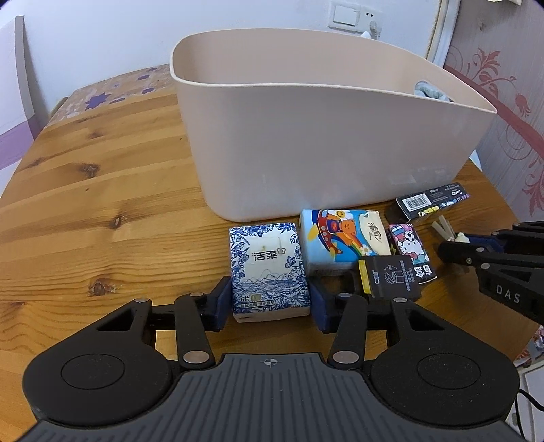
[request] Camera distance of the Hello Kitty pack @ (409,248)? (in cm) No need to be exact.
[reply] 17 cm.
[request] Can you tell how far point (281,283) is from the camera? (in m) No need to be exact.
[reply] 0.14 m.
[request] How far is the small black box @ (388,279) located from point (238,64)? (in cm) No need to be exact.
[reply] 27 cm.
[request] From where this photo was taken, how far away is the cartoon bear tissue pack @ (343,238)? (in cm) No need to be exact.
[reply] 17 cm.
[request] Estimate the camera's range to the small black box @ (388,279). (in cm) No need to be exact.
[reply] 14 cm.
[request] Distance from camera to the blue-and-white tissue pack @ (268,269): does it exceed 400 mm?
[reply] No.
